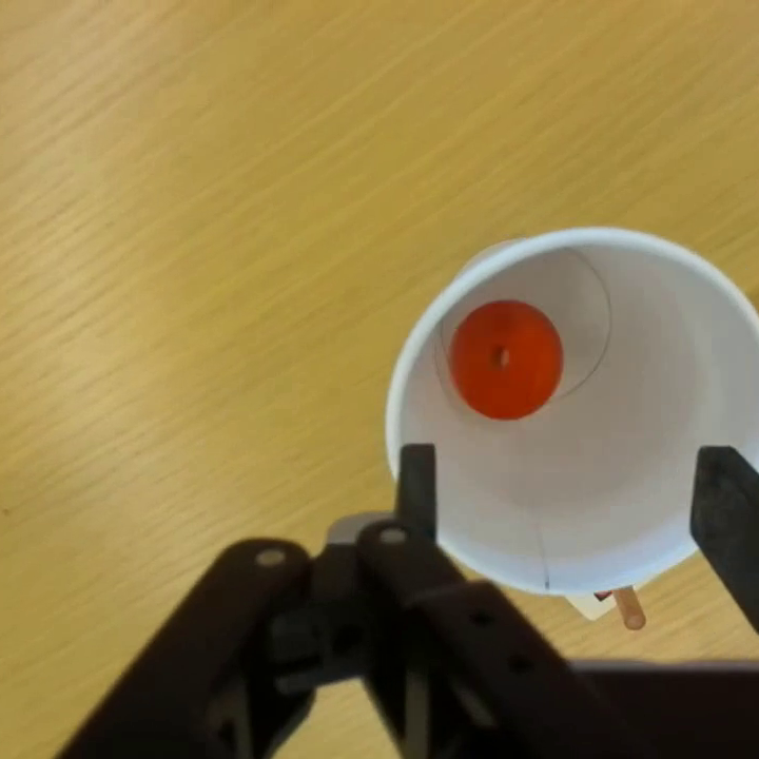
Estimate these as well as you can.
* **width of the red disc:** 37 mm
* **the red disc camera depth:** 249 mm
